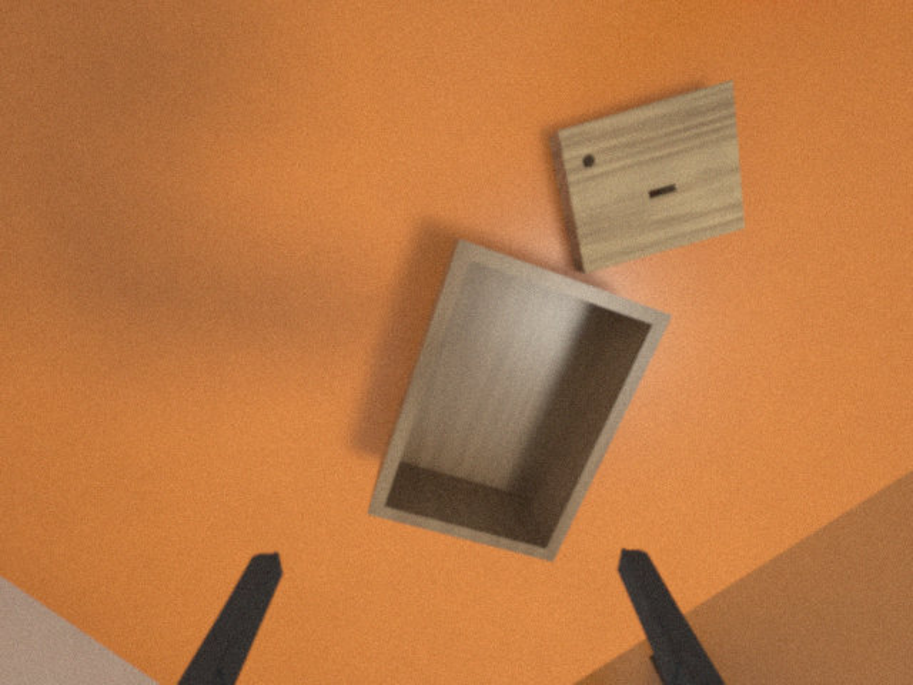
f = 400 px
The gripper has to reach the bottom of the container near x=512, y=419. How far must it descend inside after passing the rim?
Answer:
0.050 metres
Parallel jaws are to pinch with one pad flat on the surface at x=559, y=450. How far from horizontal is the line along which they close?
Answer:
0 deg
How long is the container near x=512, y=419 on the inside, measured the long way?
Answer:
0.146 metres
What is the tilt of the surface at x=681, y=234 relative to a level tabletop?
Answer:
0 deg
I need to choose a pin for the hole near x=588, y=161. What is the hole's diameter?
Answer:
0.007 metres
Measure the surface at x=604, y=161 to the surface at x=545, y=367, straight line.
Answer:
0.126 metres
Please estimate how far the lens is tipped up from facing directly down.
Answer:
15 deg
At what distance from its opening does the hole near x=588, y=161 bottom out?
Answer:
0.012 metres
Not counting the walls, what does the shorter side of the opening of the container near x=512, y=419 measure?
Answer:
0.101 metres
